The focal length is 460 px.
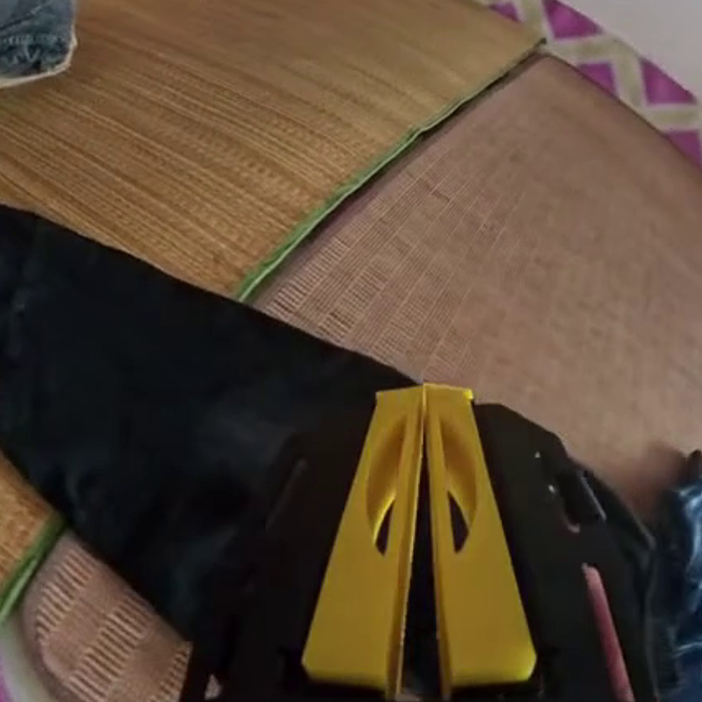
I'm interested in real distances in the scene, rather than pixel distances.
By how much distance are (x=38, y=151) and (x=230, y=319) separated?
0.400 meters

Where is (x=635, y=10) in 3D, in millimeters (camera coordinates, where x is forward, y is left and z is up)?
(1095, -871, 1152)

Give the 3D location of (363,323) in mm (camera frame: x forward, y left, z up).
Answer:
(528, -13, 31)

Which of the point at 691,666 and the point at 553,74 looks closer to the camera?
the point at 691,666

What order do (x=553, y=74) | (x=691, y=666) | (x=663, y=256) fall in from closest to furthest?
1. (x=691, y=666)
2. (x=663, y=256)
3. (x=553, y=74)

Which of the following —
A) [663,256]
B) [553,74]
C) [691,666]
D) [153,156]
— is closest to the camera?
[691,666]

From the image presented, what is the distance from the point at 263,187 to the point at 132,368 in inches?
11.73

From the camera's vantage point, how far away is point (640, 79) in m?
1.234

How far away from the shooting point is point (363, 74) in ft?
2.710

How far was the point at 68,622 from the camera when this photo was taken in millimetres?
305

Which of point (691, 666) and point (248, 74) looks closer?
point (691, 666)

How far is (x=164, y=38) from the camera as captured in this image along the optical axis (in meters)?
0.747

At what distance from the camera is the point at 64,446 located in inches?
14.47

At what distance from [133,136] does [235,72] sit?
24.7cm

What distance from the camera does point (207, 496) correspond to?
379mm

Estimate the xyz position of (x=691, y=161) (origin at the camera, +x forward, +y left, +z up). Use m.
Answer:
(1.265, -1.161, 0.702)

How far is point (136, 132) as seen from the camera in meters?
0.594

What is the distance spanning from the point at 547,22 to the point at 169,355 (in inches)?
64.74

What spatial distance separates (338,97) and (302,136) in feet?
0.514

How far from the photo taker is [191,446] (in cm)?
39.9

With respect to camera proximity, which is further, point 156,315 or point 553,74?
point 553,74

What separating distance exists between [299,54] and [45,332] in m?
0.705

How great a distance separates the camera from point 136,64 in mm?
682
